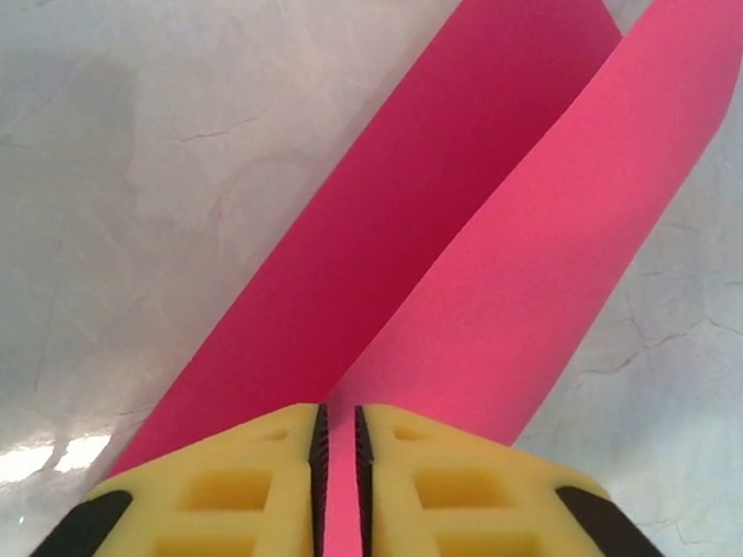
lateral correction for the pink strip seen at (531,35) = right
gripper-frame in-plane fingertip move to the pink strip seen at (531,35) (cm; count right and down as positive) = (5, -5)
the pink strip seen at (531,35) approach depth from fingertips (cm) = 8
